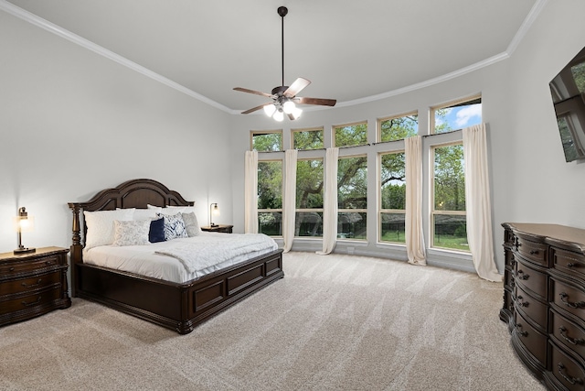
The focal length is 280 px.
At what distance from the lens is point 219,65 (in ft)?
14.6

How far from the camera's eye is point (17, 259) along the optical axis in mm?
2854

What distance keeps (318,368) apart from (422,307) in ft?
5.73

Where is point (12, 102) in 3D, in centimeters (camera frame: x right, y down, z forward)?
(-321, -107, 318)

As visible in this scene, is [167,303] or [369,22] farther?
[369,22]

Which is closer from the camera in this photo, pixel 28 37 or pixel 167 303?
pixel 167 303

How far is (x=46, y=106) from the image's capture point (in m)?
3.46

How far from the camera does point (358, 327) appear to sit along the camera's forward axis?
2.76m

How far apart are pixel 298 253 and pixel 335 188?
5.50ft

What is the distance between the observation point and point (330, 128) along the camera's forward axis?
20.7 feet

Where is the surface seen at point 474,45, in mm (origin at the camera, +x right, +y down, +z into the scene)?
(2561, -2105, 3896)

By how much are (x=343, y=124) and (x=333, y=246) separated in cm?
275

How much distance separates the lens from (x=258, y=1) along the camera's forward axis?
3006 millimetres

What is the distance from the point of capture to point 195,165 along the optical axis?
568cm

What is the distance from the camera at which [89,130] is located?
390cm

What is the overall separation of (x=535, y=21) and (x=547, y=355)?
3566mm

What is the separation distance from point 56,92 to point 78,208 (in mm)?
1509

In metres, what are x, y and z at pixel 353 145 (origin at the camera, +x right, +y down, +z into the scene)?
(1.35, -1.12, 6.18)

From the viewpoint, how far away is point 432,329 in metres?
2.71

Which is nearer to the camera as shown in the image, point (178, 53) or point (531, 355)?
point (531, 355)

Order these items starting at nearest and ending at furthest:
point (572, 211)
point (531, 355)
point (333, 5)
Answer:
1. point (531, 355)
2. point (572, 211)
3. point (333, 5)

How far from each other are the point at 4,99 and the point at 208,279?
10.1 ft

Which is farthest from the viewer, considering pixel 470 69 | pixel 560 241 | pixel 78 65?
pixel 470 69
